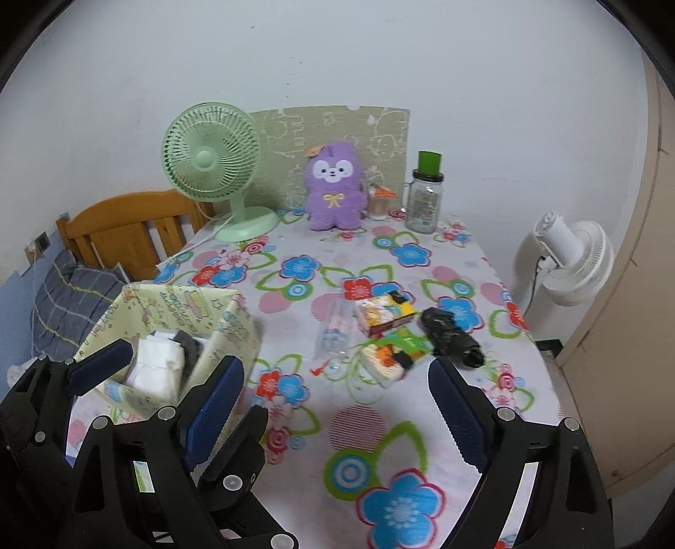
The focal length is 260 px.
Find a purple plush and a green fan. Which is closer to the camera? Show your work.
Purple plush: pixel (336, 201), depth ≈ 55.0 cm
Green fan: pixel (211, 143), depth ≈ 38.9 cm
Compare the depths: 38.9 < 55.0
Closer to the camera: green fan
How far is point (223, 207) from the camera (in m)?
0.699
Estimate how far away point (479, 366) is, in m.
0.270
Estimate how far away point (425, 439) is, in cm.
22.9
